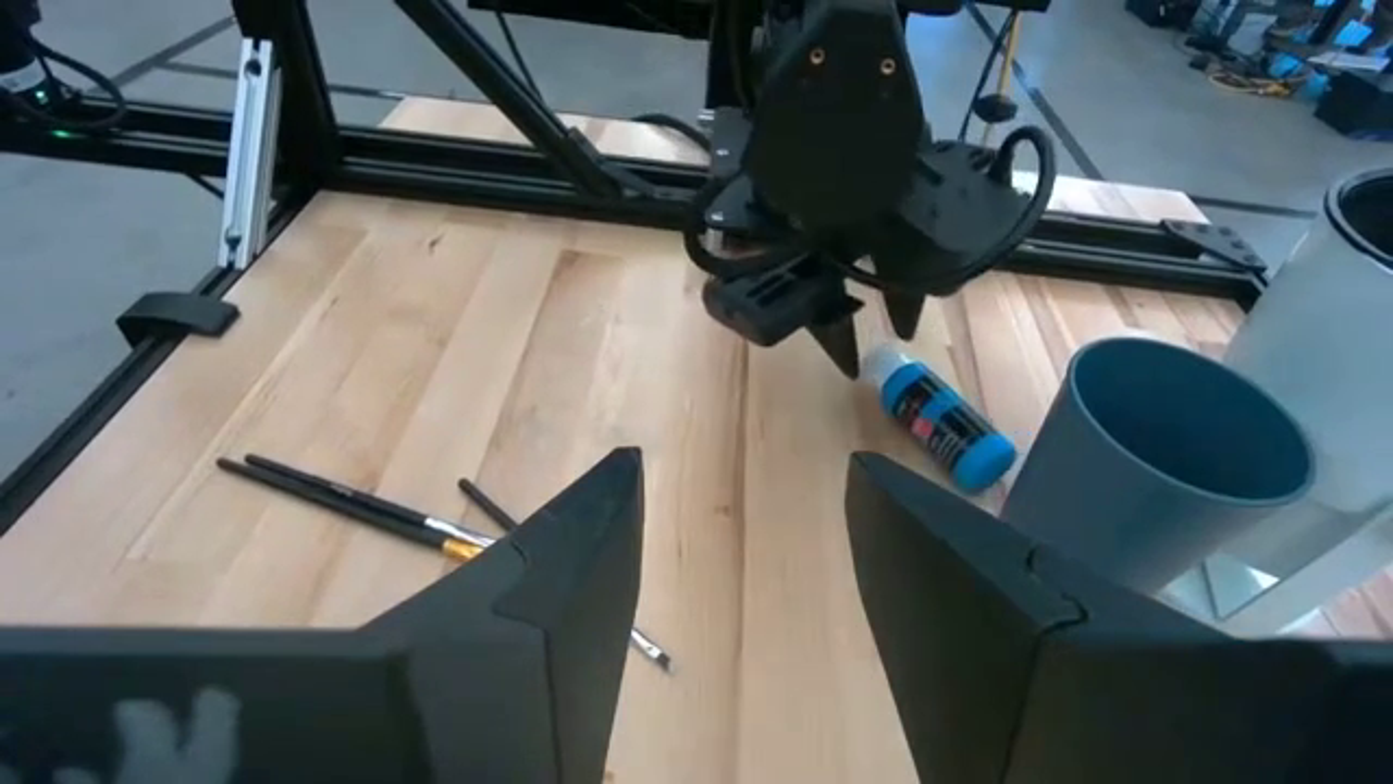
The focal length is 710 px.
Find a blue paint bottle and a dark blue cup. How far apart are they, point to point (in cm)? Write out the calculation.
Blue paint bottle: at (974, 454), depth ~ 35.9 cm
Dark blue cup: at (1159, 406), depth ~ 28.4 cm
Difference in the image plane ~ 5.2 cm
Depth difference = 35.9 - 28.4 = 7.5 cm
Straight-line distance = sqrt(difference in the image plane**2 + depth difference**2) = sqrt(5.2**2 + 7.5**2) = 9.1 cm
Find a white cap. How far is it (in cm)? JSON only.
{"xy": [882, 360], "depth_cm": 43.4}
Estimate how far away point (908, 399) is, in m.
0.39
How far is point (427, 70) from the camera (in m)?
2.68
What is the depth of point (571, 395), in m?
0.41
